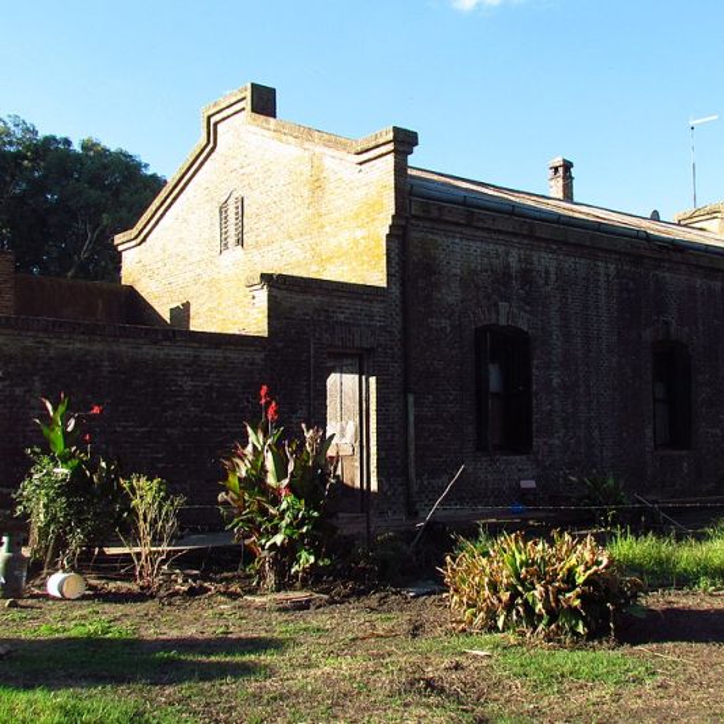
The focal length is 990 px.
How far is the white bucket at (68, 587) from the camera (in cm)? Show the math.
Edge pixels: (45, 587), (87, 587)
Physical span ≈ 41.1 cm
Apparent span = 87 - 45 = 42 px
Distance from the camera = focal length · physical span / apparent span = 990 · 41.1 / 42 = 968.8 cm
